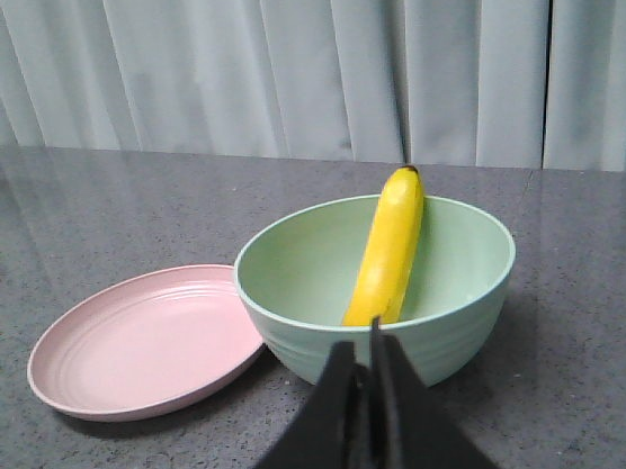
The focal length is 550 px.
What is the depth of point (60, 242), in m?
0.708
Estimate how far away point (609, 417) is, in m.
0.364
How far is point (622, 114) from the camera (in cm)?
70.6
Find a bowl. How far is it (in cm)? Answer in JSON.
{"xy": [296, 270], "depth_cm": 46.5}
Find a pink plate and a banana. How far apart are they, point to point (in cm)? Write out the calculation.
Pink plate: at (149, 346), depth: about 47.5 cm
Banana: at (384, 273), depth: about 42.4 cm
Gap across the image: about 20.9 cm
Depth gap = 47.5 - 42.4 = 5.1 cm
Total distance = sqrt(gap across the image^2 + depth gap^2) = sqrt(20.9^2 + 5.1^2) = 21.5 cm
